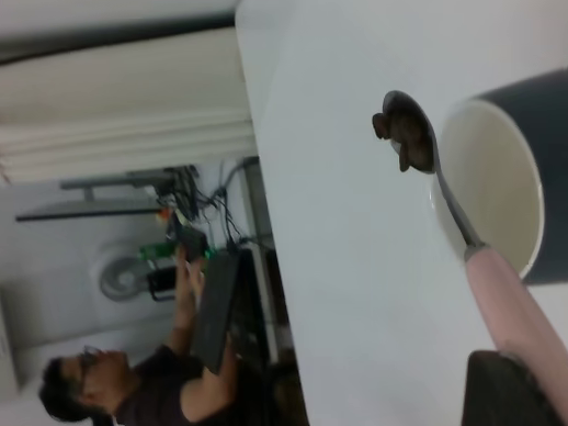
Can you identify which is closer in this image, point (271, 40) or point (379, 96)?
point (379, 96)

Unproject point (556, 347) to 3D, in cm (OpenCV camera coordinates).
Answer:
(4.7, 2.3, 11.6)

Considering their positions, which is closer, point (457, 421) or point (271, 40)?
point (457, 421)

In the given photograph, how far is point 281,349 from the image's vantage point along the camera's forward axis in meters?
1.32

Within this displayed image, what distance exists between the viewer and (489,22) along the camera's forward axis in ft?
1.27

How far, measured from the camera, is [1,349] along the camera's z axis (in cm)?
250.2

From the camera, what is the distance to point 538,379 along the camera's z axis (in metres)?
0.11

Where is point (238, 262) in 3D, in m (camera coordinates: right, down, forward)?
(-0.091, 0.100, 1.335)

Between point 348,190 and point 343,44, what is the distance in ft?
0.44

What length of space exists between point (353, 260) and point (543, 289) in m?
0.27

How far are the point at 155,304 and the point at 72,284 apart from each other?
332 millimetres

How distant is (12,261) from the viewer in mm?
2541

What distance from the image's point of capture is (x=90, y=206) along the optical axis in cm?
203.8

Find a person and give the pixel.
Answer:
(142, 388)

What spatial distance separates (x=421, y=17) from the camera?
17.82 inches

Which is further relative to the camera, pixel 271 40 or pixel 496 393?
pixel 271 40

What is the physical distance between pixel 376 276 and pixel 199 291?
1.28 m

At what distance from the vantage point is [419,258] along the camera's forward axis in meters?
0.52
